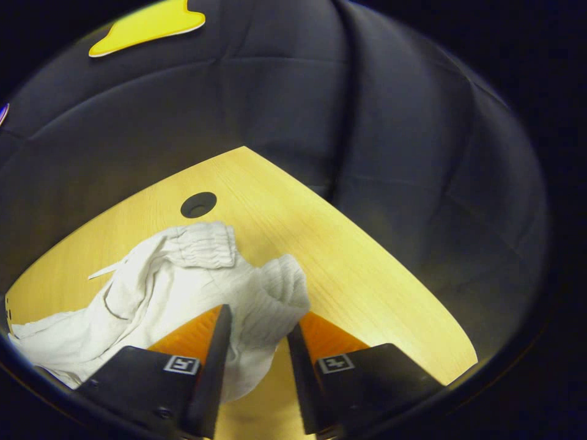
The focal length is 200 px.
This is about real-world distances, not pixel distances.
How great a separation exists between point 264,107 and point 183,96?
0.523ft

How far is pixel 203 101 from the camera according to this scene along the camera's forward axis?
9.32 inches

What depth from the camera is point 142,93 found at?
5.92 inches

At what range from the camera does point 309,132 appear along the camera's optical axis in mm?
395

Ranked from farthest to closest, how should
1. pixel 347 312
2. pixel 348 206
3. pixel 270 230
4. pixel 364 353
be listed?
pixel 348 206 → pixel 270 230 → pixel 347 312 → pixel 364 353

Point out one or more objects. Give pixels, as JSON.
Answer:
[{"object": "trousers", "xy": [157, 287]}, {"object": "ribbed waistband", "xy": [286, 281]}]

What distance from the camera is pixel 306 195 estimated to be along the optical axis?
0.852 feet

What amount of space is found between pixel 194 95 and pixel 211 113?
54 millimetres

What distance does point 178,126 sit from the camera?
0.798 feet

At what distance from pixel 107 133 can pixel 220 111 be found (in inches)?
7.62

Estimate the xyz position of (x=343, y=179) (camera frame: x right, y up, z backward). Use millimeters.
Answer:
(121, 108, -449)

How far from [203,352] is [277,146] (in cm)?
42.7

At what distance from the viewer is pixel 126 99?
13.9 cm

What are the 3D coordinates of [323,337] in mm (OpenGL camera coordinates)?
(20, -71, -89)

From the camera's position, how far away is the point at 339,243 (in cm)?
20.0

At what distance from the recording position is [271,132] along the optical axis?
1.233ft

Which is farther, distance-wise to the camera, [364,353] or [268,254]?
[268,254]

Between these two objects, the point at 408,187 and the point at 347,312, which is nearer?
the point at 347,312
